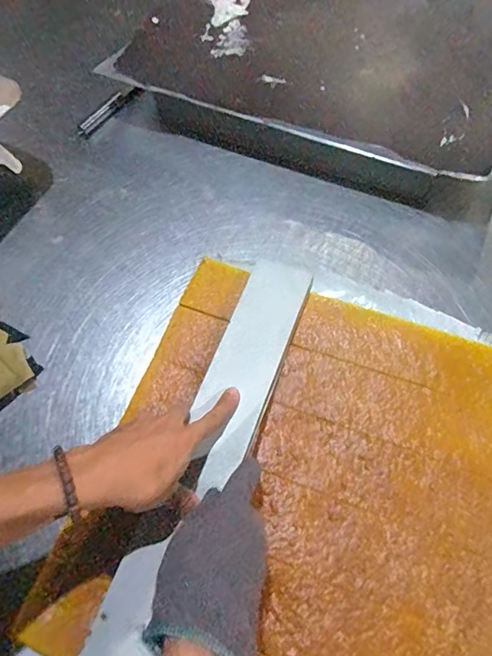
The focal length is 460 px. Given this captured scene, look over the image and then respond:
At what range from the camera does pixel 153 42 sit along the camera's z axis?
694 mm

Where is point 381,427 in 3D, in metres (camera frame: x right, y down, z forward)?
(0.145, 0.105, 0.488)

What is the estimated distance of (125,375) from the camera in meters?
0.568

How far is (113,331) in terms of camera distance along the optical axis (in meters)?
0.590

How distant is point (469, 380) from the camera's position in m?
0.493

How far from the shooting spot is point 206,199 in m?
0.667

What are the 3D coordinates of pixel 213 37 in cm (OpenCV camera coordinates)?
(-5.0, -45.1, 70.7)

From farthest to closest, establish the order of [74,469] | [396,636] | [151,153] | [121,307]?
[151,153] → [121,307] → [396,636] → [74,469]

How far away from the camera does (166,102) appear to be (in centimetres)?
67.5

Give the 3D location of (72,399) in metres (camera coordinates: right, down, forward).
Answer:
(-0.203, 0.083, 0.555)

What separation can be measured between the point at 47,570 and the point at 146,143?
0.557 meters

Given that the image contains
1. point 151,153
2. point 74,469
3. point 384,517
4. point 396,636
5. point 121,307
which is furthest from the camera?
point 151,153

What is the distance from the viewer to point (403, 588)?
0.421m

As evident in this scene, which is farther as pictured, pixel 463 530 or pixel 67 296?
pixel 67 296

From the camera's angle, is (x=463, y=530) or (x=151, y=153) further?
(x=151, y=153)

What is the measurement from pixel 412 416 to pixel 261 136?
434mm

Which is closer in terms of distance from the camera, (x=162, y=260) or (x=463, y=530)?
(x=463, y=530)

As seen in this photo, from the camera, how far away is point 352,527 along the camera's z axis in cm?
44.7

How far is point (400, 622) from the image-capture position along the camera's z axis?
0.408m

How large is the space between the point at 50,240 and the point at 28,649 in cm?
46.8

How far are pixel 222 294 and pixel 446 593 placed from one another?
0.381 metres

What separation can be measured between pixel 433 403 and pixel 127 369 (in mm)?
357

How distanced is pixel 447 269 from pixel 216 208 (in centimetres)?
33.0
